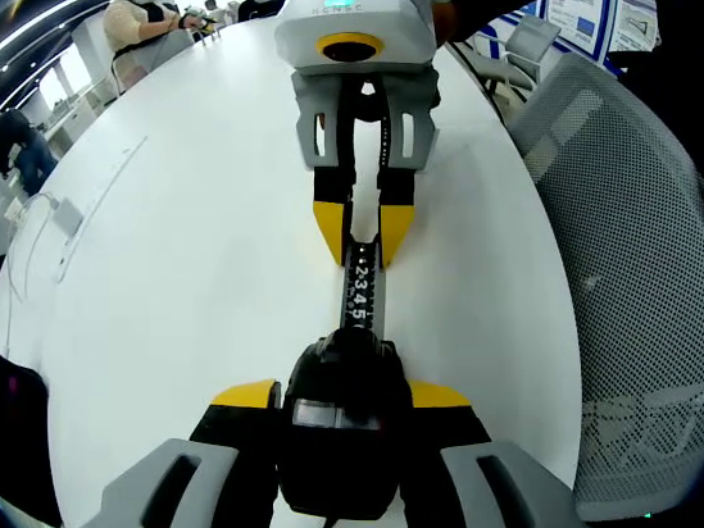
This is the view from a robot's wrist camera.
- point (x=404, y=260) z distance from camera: 20 cm.
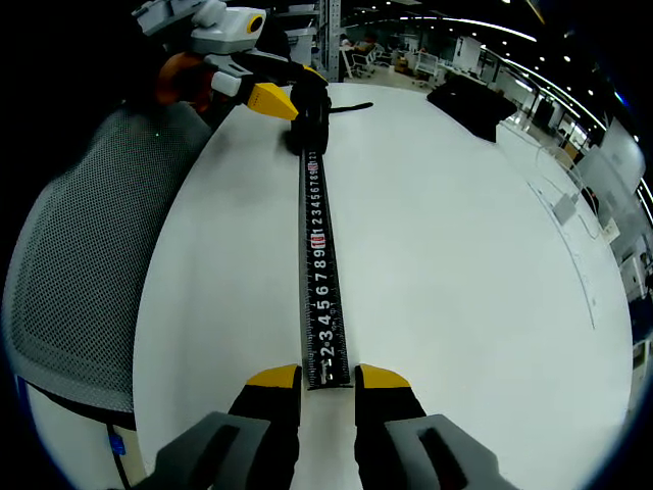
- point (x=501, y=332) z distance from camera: 13 cm.
